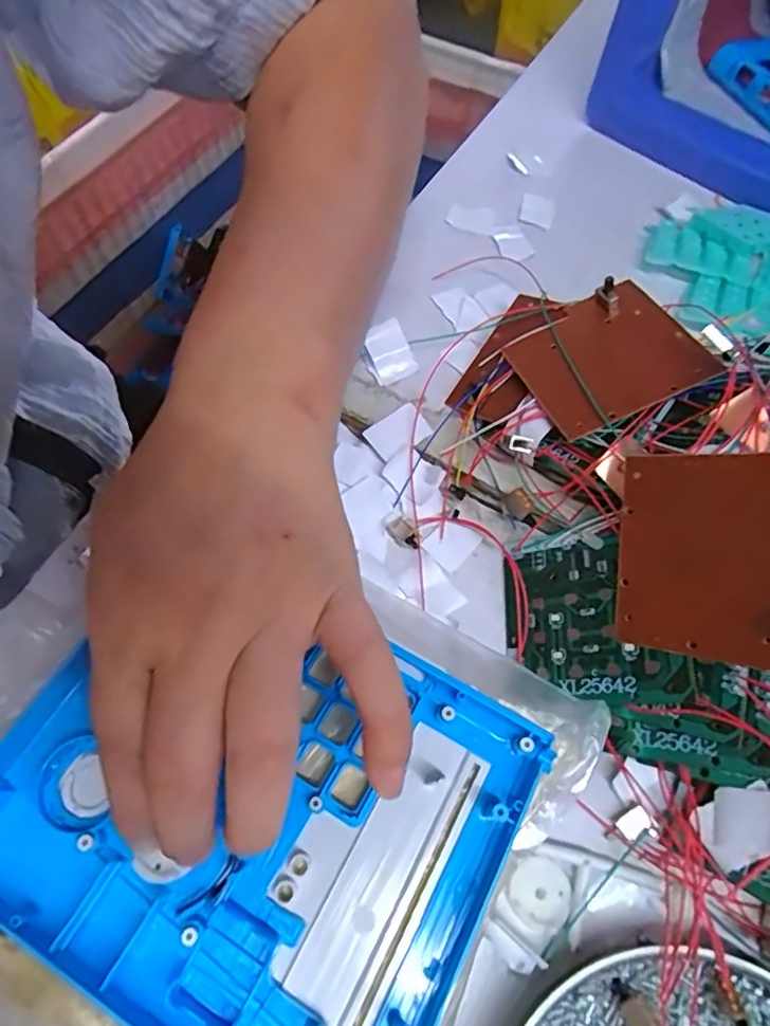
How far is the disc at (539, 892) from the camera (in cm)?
21.9
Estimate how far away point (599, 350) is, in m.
0.271
